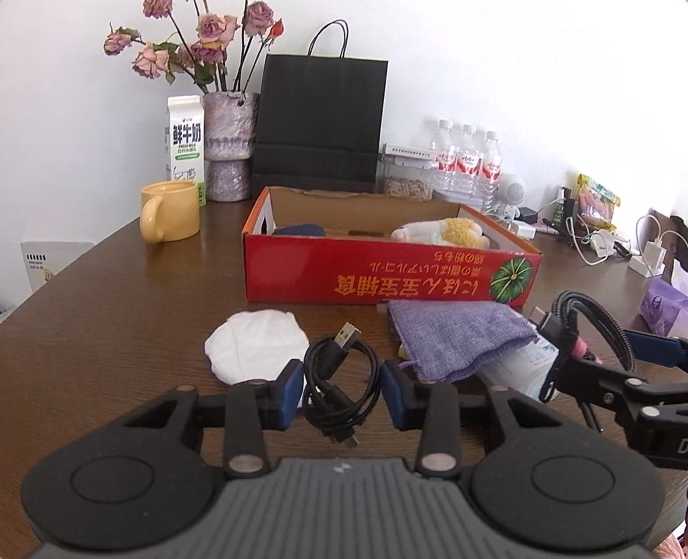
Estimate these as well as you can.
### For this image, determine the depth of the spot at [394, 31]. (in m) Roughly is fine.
Estimated at 0.61 meters.

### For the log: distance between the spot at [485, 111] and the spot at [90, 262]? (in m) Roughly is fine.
Looks like 0.88 meters.

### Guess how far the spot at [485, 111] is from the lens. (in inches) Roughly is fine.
Somewhere near 27 inches.

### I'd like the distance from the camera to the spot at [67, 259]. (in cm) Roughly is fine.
Estimated at 80 centimeters.

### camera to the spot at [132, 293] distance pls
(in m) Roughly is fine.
Looks like 0.31 meters.

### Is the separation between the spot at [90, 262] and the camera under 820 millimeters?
Yes.

